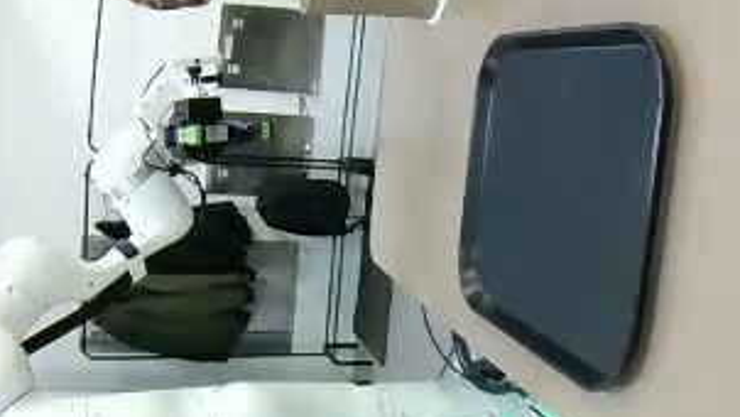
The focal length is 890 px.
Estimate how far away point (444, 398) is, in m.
1.145
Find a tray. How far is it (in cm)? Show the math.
Position in the image: (567, 165)
Edge pixels: (545, 358), (582, 27)
Apparent size = √((582 − 545)² + (358 − 27)²) = 333 px
Actual size ≈ 26.3 cm
Distance = focal length × actual size ÷ apparent size = 890 × 26.3 ÷ 333 = 70.3 cm
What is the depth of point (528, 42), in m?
0.754
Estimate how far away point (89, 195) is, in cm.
412.3
